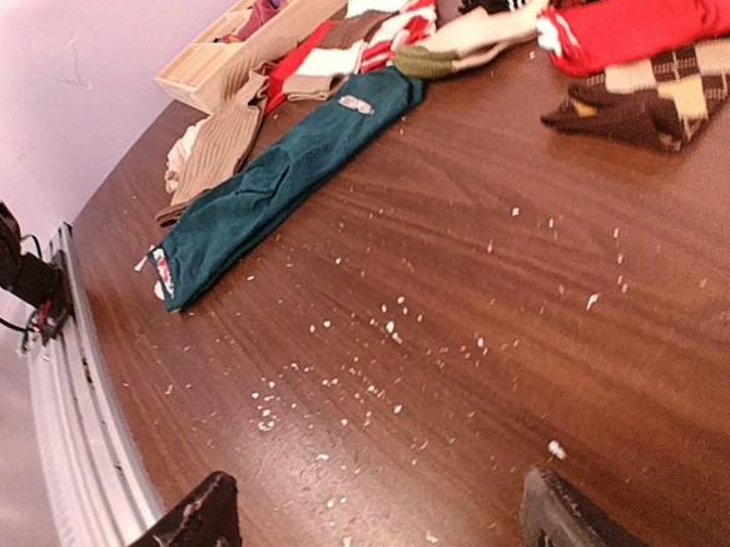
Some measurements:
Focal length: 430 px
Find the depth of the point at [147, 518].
22.7 centimetres.
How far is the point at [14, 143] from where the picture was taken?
52.1 centimetres.
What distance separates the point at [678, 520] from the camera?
11.2 centimetres.
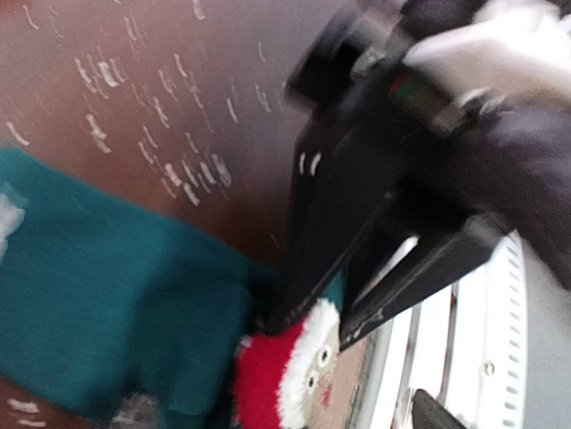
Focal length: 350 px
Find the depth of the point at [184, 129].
17.5 centimetres.
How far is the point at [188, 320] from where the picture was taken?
12.3 centimetres.
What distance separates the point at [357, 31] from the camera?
8.8 centimetres.
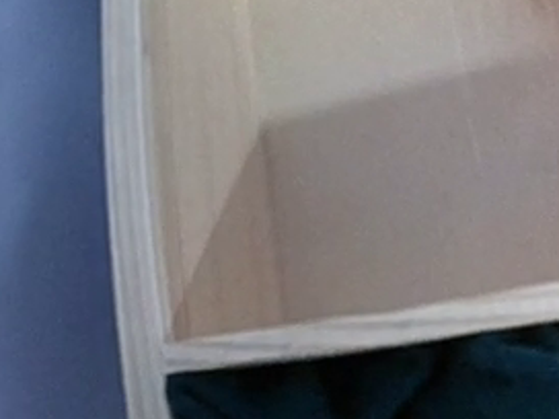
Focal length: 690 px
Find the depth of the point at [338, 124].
13.6 centimetres.
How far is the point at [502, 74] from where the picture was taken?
12.4 centimetres.
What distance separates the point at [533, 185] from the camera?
11.9 centimetres.
